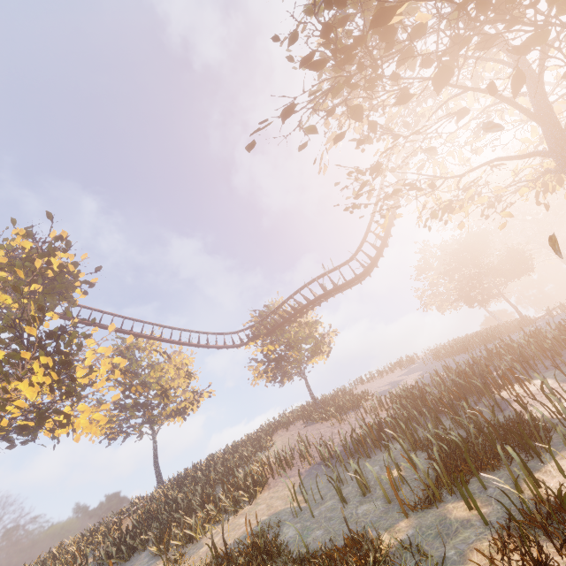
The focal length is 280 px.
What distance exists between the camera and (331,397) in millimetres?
29594

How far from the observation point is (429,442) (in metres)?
9.62

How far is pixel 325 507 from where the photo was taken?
8.76 m

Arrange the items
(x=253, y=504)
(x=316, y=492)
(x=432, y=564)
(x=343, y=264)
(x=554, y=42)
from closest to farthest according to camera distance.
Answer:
(x=432, y=564)
(x=554, y=42)
(x=316, y=492)
(x=253, y=504)
(x=343, y=264)

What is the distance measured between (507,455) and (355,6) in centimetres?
1303

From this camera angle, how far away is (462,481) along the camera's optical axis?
198 inches

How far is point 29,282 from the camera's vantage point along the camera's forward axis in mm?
17469

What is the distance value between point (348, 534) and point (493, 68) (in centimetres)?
1656

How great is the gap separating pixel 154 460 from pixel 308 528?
21517mm

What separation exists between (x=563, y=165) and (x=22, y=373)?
20327 millimetres

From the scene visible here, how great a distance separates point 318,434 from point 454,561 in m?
14.2

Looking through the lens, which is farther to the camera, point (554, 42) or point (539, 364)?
point (539, 364)

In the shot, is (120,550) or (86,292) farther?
(86,292)

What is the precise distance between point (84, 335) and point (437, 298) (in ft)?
157

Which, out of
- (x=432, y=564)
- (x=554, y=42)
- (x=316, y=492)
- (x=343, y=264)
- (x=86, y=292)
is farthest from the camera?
(x=86, y=292)

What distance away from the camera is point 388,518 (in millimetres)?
6523

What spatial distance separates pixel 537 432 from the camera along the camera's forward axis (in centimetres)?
659

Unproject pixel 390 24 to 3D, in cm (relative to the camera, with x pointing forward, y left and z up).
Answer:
(527, -200, 482)

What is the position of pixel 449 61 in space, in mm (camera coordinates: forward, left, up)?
(5875, -3461, 4599)

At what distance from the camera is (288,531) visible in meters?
8.34

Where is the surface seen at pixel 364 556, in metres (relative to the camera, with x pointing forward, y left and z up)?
(5.18, -1.50, -5.01)

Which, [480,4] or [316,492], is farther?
[316,492]

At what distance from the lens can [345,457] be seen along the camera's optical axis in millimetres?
12500
